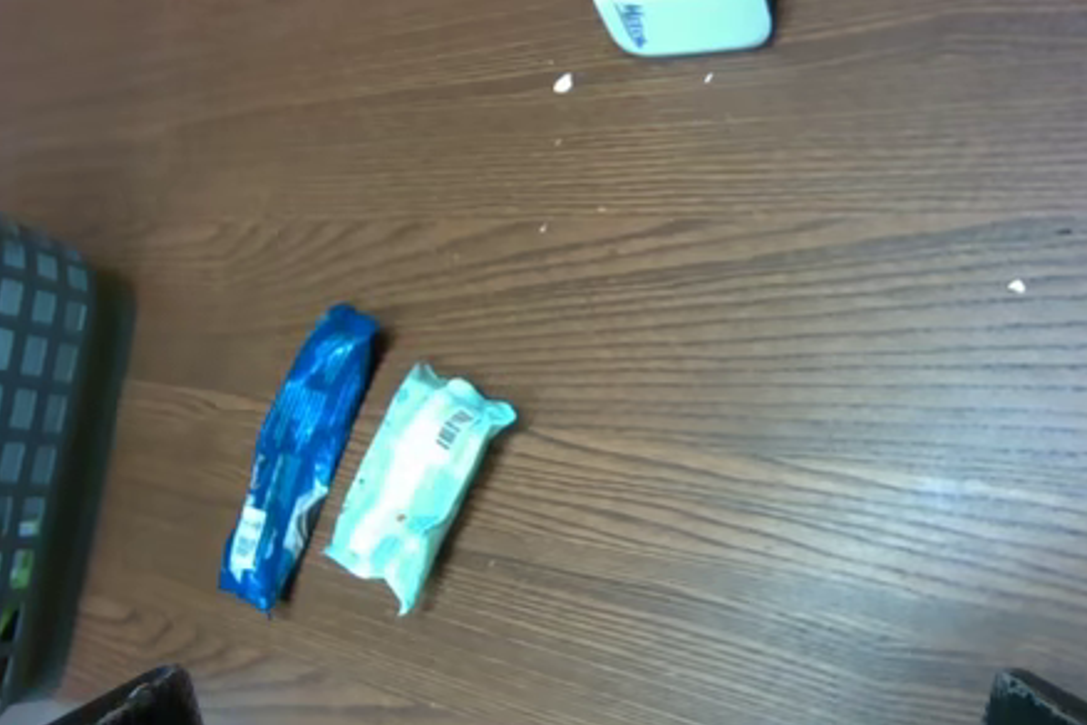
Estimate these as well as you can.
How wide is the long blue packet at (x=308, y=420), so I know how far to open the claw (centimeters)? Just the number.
4.7

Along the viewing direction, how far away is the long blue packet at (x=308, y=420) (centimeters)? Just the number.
49.0

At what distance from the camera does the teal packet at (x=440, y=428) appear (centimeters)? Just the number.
44.0

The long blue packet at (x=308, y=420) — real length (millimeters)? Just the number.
191

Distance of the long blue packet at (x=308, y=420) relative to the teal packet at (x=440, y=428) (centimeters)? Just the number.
10.2

